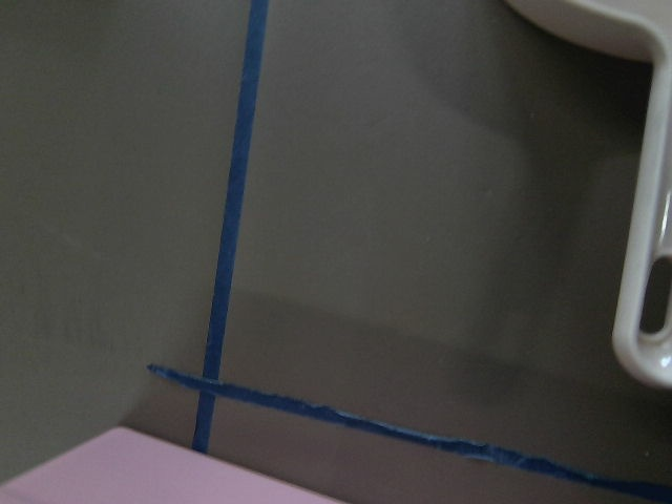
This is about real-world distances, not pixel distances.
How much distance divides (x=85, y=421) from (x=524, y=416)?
26.3 cm

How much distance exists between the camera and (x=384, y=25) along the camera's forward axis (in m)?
0.254

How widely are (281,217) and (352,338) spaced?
0.256 feet

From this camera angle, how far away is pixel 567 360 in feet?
0.829

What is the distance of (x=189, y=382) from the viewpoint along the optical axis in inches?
11.47

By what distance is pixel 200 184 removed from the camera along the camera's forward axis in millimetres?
279

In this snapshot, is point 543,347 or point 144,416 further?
point 144,416

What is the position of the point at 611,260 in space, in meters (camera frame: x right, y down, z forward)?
(0.138, 0.003, 0.245)

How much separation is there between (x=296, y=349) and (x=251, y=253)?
6.0 cm

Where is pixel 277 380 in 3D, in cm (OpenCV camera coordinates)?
(-3.4, 7.2, 28.1)

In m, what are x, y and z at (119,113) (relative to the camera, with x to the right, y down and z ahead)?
(-0.126, -0.082, 0.284)

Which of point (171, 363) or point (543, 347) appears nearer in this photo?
point (543, 347)

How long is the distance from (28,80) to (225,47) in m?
0.126

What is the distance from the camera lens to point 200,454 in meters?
0.287

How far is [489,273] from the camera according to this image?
0.256 m

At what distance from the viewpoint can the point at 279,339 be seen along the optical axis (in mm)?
279

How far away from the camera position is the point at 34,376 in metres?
0.311

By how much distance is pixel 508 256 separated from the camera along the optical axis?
25.4 cm

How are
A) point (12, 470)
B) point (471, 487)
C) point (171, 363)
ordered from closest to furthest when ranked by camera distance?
point (471, 487), point (171, 363), point (12, 470)

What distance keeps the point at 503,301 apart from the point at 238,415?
164 mm

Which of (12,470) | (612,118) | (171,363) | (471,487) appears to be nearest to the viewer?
(612,118)

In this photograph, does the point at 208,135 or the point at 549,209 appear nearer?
the point at 549,209

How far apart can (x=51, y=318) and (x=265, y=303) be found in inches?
5.51
